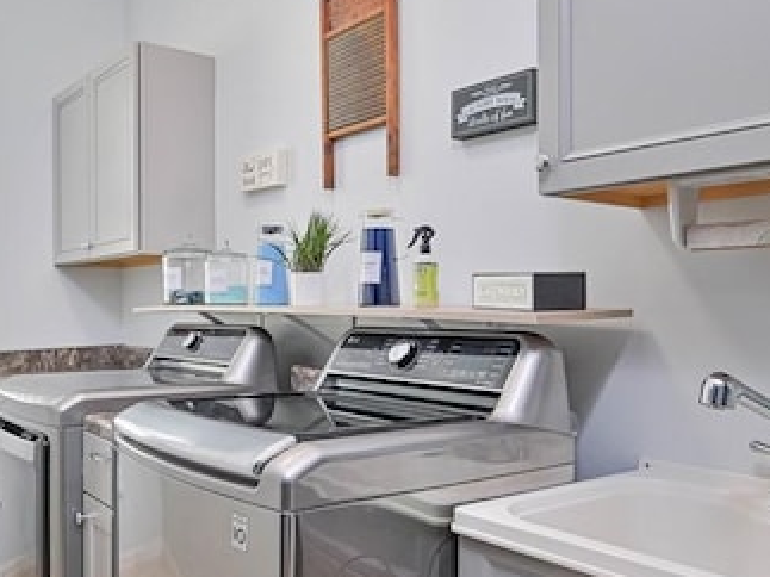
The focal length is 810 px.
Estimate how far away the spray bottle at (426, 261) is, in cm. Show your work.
Edge pixels: (421, 224), (427, 308)
Physical span: about 20.2 cm
Apparent span = sqrt((427 - 421)^2 + (308 - 224)^2) = 84 px
Depth = focal length * physical span / apparent span = 810 * 20.2 / 84 = 194.8 cm
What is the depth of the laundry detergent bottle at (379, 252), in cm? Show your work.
Edge pixels: (379, 209), (379, 306)
Physical span: about 24.7 cm
Apparent span = 306 - 209 = 97 px
Depth = focal length * physical span / apparent span = 810 * 24.7 / 97 = 206.3 cm
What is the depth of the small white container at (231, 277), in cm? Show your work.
Edge pixels: (228, 250), (228, 305)
Physical span: about 18.0 cm
Apparent span = 305 - 250 = 55 px
Depth = focal length * physical span / apparent span = 810 * 18.0 / 55 = 265.1 cm
